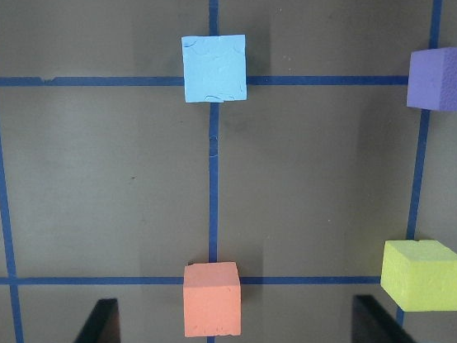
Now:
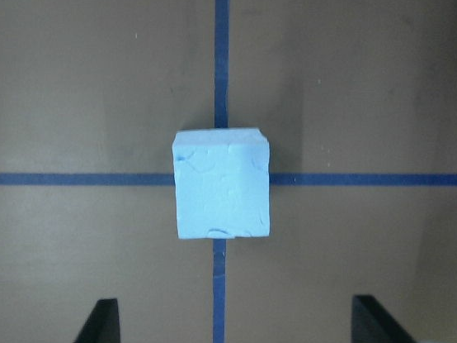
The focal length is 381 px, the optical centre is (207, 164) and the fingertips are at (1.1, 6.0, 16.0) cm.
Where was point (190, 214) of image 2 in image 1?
[194, 84]
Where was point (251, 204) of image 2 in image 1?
[233, 78]
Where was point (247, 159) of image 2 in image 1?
[231, 45]
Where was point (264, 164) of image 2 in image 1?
[242, 48]
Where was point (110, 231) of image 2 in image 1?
[135, 120]
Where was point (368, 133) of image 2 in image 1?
[316, 46]
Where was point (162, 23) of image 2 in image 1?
out of view
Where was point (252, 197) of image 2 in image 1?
[235, 73]
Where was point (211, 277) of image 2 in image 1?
[208, 157]
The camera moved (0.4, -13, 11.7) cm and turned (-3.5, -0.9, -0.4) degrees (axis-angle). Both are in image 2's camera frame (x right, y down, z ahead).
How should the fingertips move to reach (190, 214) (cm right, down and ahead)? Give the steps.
Match in image 1: (194, 84)
Lens distortion: small
With the camera's turn undone = (194, 84) rotated by (3.5, 0.9, 0.4) degrees = (200, 59)
Disparity in y = 59 - 214 = -155 px
Pixels from centre = 59 - 164 = -105 px
Depth = (focal length * move down - pixels from centre * move ahead) / disparity = (381 * (-13) - (-105) * 11.7) / (-155) = (-4953 - (-1228.5)) / (-155) = -3724.5 / (-155) = 24.0 cm
Right of the camera = (x - centre x) * depth / focal length = (190 - 207) * 24.0 / 381 = -1.1 cm
Down from the camera = (y - centre y) * depth / focal length = (214 - 164) * 24.0 / 381 = 3.1 cm
From the fingertips = (right, down, depth) - fingertips = (-1.1, 3.1, 24.0) - (1.1, 6.0, 16.0) = (-2.2, -2.9, 8.0) cm
If I closed now, would that point be between the fingertips? no
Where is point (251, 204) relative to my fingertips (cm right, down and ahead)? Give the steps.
Match in image 1: (233, 78)
Lens distortion: small
With the camera's turn undone = (233, 78) rotated by (3.5, 0.9, 0.4) degrees = (240, 53)
Disparity in y = 53 - 204 = -151 px
Pixels from centre = 53 - 164 = -111 px
Depth = (focal length * move down - pixels from centre * move ahead) / disparity = (381 * (-13) - (-111) * 11.7) / (-151) = (-4953 - (-1298.7)) / (-151) = -3654.3 / (-151) = 24.2 cm
Right of the camera = (x - centre x) * depth / focal length = (251 - 207) * 24.2 / 381 = 2.8 cm
Down from the camera = (y - centre y) * depth / focal length = (204 - 164) * 24.2 / 381 = 2.5 cm
From the fingertips = (right, down, depth) - fingertips = (2.8, 2.5, 24.2) - (1.1, 6.0, 16.0) = (1.7, -3.5, 8.2) cm
If I closed now, would that point be between the fingertips? no
